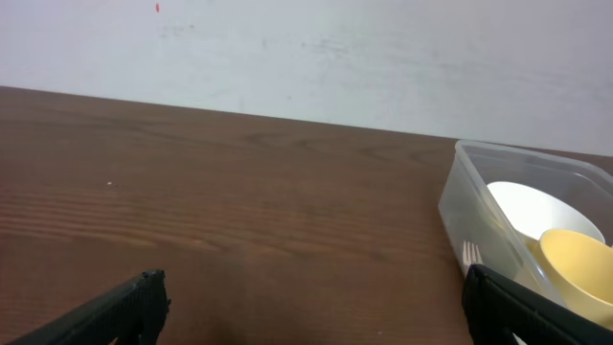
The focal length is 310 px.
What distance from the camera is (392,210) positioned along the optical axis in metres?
0.41

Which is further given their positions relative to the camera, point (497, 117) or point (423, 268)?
point (497, 117)

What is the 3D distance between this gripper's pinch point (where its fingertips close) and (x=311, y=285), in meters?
0.21

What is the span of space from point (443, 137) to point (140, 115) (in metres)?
0.59

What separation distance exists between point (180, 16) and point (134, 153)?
0.779 ft

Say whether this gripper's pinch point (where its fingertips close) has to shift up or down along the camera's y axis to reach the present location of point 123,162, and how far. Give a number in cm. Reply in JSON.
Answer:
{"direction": "up", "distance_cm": 4.8}

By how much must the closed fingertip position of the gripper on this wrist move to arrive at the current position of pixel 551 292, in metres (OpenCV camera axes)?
(0.162, 0.046, 0.109)

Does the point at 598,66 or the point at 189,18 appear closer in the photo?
the point at 189,18

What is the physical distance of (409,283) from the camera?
31.5 centimetres

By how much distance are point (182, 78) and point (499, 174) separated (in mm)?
525

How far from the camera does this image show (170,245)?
0.31 metres

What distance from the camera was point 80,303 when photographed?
247mm

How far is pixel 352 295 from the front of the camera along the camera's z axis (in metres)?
0.29

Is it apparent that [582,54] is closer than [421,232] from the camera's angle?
No

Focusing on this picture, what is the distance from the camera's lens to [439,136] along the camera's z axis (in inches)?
25.32

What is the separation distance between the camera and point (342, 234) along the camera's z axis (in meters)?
0.36

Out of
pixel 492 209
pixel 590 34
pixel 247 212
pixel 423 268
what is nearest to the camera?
pixel 492 209

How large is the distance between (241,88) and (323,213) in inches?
12.04

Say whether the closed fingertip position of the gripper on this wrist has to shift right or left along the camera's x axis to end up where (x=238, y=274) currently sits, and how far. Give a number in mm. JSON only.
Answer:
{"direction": "left", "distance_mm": 66}

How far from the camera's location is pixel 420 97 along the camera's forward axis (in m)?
0.59

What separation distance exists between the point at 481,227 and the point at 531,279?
0.275ft

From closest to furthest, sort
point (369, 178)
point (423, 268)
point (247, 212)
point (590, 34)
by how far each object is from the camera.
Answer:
point (423, 268)
point (247, 212)
point (369, 178)
point (590, 34)

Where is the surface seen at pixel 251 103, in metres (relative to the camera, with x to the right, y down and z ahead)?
(-0.107, -0.132, 0.583)

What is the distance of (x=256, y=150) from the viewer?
0.49 metres

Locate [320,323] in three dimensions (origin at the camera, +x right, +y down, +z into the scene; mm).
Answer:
(10, 128, 264)

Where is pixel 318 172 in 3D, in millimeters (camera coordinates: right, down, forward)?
(15, 0, 464)
